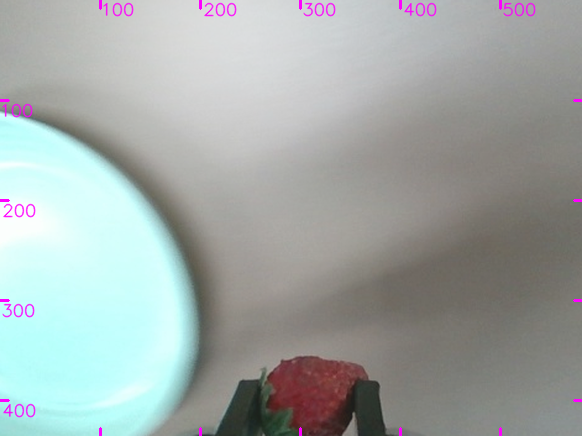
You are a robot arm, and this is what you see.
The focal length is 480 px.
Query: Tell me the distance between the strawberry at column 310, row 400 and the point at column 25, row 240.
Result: 0.203 m
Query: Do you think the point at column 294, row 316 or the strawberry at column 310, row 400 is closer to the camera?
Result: the strawberry at column 310, row 400
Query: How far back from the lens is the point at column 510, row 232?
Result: 0.218 m
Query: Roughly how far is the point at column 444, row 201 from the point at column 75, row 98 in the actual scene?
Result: 0.188 m
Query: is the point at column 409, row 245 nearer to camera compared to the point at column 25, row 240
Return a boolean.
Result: true
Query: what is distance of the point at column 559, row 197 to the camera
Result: 0.209 m
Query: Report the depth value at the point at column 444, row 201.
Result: 0.222 m
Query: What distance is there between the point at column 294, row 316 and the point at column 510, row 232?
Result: 0.118 m
